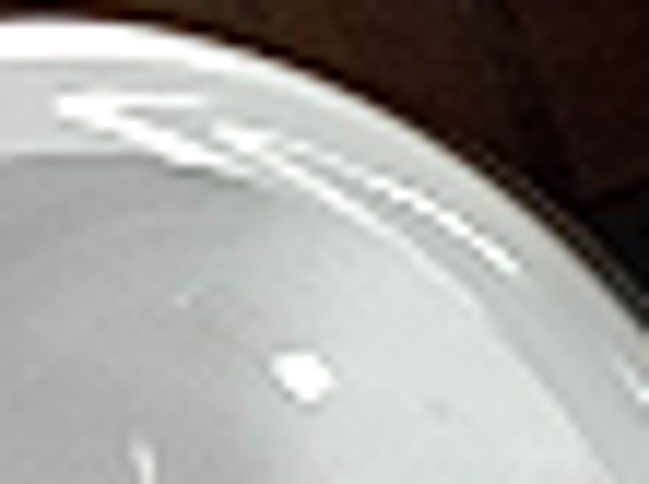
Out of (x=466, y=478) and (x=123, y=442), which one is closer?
(x=466, y=478)

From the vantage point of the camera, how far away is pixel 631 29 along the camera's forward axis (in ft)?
2.794

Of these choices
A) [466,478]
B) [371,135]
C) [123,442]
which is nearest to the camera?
[371,135]

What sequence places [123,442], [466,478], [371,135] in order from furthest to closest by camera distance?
[123,442]
[466,478]
[371,135]

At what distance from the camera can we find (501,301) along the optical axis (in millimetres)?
117

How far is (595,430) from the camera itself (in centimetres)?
11.5

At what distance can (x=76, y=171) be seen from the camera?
0.490 feet

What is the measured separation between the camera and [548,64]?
910 millimetres

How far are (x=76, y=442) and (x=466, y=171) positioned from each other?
8.6 cm

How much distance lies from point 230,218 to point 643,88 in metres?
0.764

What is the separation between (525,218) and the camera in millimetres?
115

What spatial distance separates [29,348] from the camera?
6.72 inches

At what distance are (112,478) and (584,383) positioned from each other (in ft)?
0.287

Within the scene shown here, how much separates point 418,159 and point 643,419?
3.8cm

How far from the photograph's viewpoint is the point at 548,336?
11.5 centimetres

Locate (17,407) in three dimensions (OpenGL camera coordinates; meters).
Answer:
(-0.045, -0.025, -0.174)

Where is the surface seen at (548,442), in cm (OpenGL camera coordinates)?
(2.9, -2.6, -13.6)

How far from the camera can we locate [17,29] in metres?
0.133

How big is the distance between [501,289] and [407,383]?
3.5 cm

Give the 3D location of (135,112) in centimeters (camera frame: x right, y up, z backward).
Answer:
(-2.1, 1.5, -13.1)

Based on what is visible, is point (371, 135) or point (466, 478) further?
point (466, 478)

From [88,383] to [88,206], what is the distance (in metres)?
0.031
